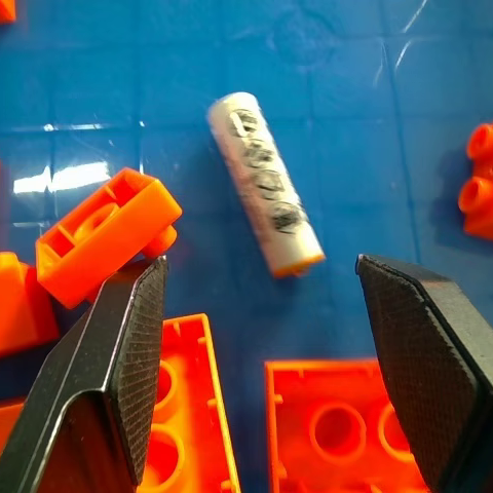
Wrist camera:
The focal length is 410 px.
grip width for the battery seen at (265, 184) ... 0.014 metres.
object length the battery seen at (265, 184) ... 0.055 metres.
